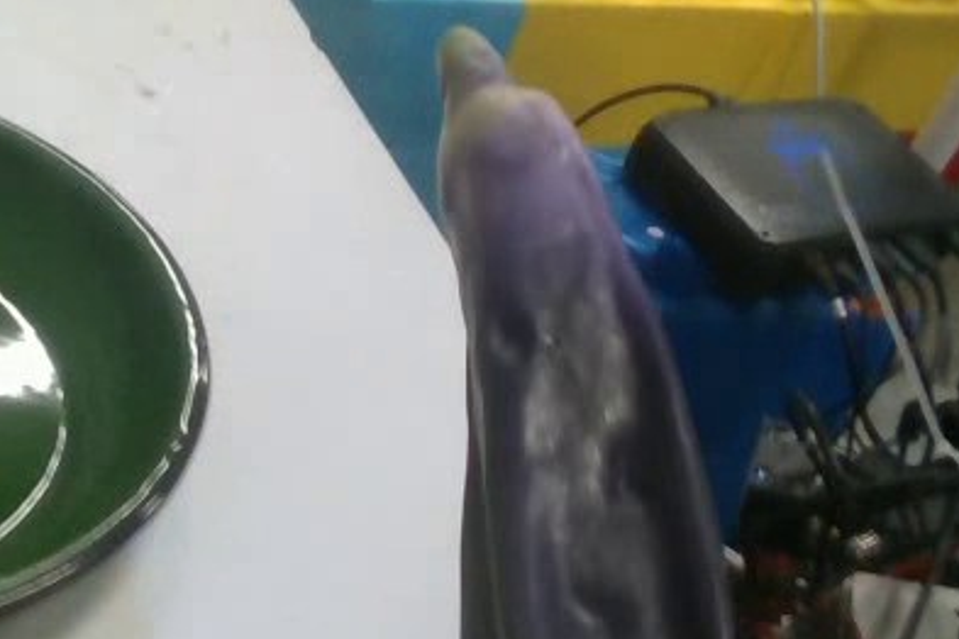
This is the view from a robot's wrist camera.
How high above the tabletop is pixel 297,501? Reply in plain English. It's 0.0 centimeters up.
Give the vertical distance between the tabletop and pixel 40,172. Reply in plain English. Its height is 2.8 centimeters.
